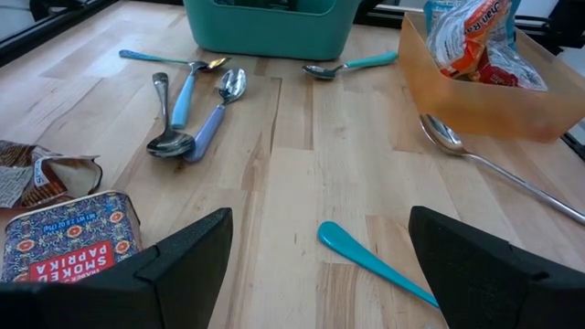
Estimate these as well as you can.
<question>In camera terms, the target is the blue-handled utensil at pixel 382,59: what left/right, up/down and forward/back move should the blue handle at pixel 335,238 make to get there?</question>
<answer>right 4.3in / up 9.1in / forward 9.7in</answer>
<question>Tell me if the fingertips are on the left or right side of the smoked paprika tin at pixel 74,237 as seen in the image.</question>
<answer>right</answer>
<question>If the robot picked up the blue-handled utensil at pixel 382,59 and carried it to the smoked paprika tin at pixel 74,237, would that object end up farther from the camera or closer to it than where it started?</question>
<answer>closer</answer>
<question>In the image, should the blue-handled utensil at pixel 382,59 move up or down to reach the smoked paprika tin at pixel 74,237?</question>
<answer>down</answer>
